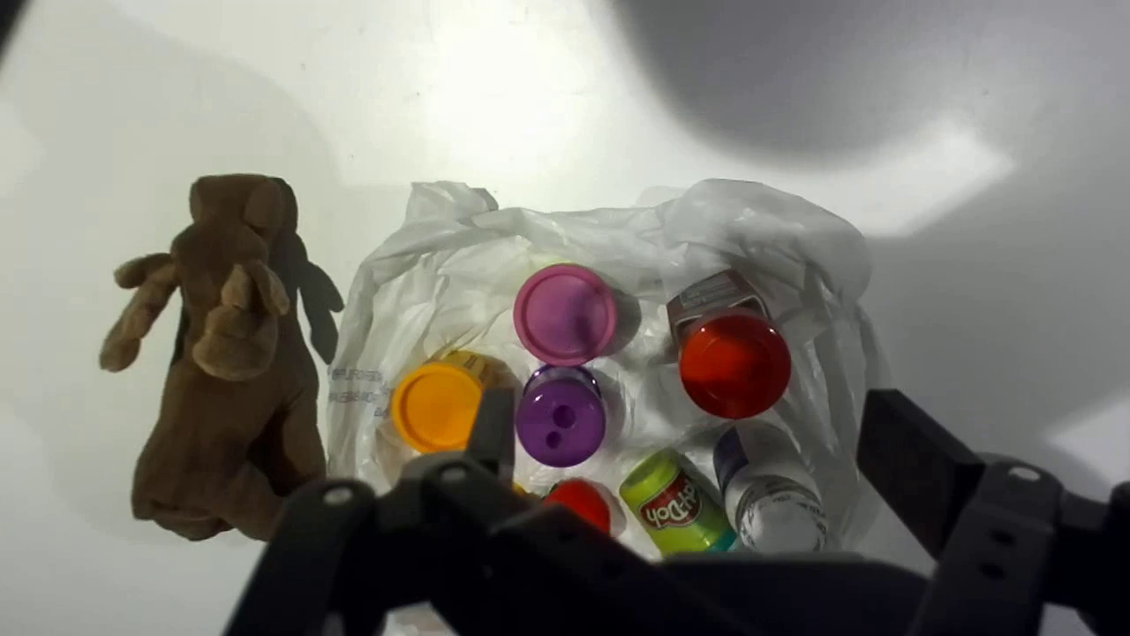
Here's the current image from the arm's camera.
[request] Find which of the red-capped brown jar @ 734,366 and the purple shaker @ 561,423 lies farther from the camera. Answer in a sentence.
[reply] Looking at the red-capped brown jar @ 734,366 and the purple shaker @ 561,423, the one further back is the purple shaker.
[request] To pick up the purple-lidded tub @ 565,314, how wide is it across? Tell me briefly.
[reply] The purple-lidded tub @ 565,314 is approximately 5.1 cm in width.
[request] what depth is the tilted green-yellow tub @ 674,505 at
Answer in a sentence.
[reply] The camera is separated from the tilted green-yellow tub @ 674,505 by 34.7 cm.
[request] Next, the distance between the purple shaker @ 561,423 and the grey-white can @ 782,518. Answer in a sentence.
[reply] Going straight from the purple shaker @ 561,423 to the grey-white can @ 782,518 covers 11.1 cm.
